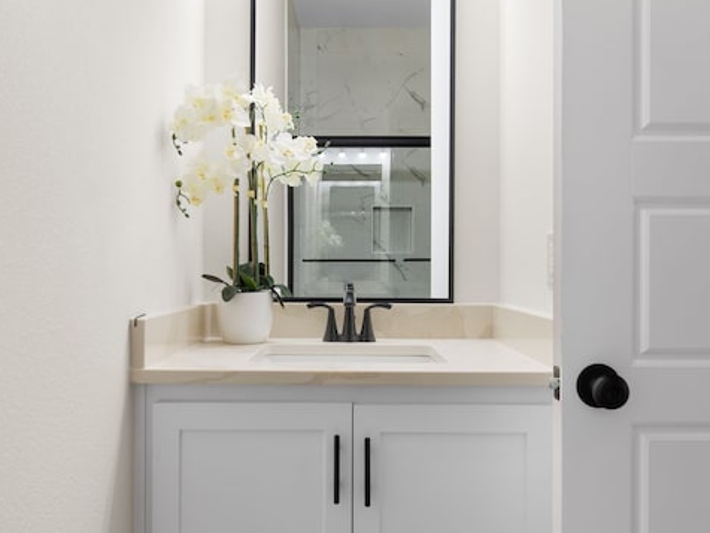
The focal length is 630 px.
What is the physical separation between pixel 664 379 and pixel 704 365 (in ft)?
0.23

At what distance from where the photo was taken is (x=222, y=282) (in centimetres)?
172

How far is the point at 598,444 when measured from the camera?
1.02 metres

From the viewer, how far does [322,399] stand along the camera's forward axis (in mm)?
1294

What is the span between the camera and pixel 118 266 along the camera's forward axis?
1.21 m

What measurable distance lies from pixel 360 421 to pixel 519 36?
1.13m

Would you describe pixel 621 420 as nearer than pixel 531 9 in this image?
Yes

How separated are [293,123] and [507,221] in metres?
0.70

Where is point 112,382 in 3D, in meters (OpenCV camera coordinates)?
(-0.45, 0.22, 1.18)

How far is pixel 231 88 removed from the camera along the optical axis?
5.15 ft

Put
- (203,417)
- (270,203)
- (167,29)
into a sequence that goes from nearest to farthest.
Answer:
(203,417) → (167,29) → (270,203)

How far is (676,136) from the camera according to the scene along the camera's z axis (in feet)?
3.38

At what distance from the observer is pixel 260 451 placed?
128cm

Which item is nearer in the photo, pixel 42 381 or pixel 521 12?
pixel 42 381

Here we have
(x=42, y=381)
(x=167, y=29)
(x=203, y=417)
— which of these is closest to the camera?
(x=42, y=381)

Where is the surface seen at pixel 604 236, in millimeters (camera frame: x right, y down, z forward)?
(403, -48, 1025)

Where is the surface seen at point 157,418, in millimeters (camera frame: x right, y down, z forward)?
(-409, 315, 1301)

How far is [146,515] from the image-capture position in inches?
50.1

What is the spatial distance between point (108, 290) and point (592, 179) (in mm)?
866

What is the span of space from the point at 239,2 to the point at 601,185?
140 centimetres

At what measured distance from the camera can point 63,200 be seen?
0.96 m

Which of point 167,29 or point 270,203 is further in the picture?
point 270,203

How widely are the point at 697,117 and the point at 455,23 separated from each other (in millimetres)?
1107
